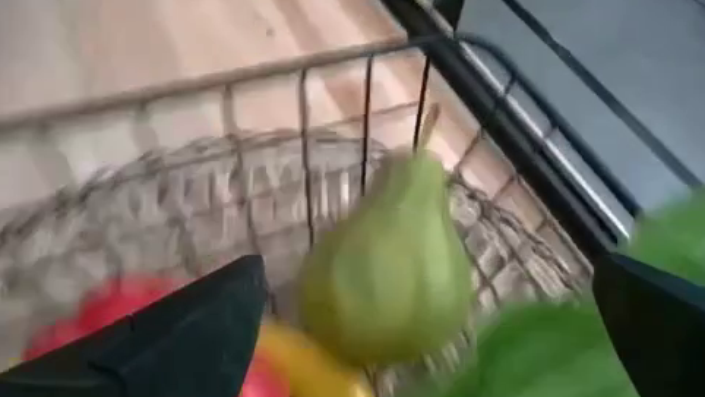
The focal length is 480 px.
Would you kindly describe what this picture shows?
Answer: A slightly blurry close-up shows a gripper's dark fingers reaching towards a wire basket holding produce-like items in green, red and yellow, with a wooden surface behind it.
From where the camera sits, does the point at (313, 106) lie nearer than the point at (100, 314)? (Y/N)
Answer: N.
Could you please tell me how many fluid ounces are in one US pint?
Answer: There are 16 US fluid ounces in one US pint.
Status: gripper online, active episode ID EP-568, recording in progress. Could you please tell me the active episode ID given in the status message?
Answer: EP-568
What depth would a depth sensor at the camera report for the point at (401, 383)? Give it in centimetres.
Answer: Approx. 22.7 centimetres.
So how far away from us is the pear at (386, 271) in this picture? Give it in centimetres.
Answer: Approx. 18.2 centimetres.
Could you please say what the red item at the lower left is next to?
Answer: The red item is next to a yellow item.
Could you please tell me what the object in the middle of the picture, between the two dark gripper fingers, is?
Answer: A green pear
